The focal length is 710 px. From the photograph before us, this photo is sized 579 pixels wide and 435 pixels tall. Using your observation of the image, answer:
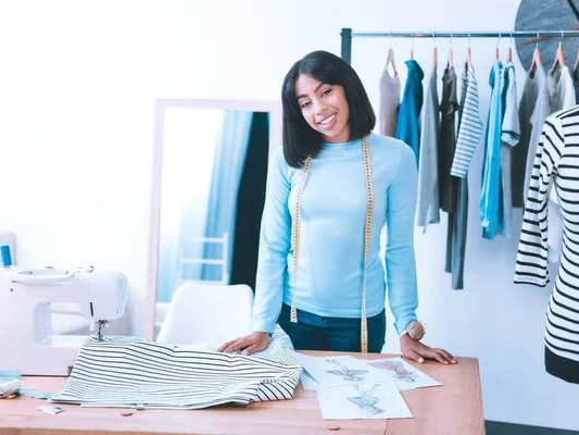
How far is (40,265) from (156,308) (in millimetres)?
777

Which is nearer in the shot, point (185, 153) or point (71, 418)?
point (71, 418)

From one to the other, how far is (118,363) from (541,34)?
207 cm

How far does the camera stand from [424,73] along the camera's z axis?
3239 millimetres

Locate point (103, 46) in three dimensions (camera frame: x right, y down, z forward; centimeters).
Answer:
(-100, -92, 386)

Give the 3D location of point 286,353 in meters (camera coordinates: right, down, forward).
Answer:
(-0.01, 0.34, 1.77)

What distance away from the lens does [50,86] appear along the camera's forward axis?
3.95 meters

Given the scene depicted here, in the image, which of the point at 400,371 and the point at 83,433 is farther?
the point at 400,371

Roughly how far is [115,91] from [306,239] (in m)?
2.23

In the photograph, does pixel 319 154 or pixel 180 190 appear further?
pixel 180 190

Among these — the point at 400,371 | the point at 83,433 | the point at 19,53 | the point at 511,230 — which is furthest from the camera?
the point at 19,53

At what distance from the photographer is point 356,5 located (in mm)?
3452

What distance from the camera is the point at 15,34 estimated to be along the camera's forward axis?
3980 millimetres

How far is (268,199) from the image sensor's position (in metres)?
2.06

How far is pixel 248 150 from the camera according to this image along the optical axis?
142 inches

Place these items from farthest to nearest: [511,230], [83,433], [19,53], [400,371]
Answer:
[19,53] → [511,230] → [400,371] → [83,433]

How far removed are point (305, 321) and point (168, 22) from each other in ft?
7.45

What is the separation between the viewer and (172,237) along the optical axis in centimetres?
374

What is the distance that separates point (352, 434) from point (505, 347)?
7.10 ft

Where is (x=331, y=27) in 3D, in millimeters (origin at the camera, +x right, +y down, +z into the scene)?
(209, -934, 3507)

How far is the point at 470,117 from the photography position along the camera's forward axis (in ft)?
9.51

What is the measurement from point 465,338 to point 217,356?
1.96 m

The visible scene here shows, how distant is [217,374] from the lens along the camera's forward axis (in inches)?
65.6
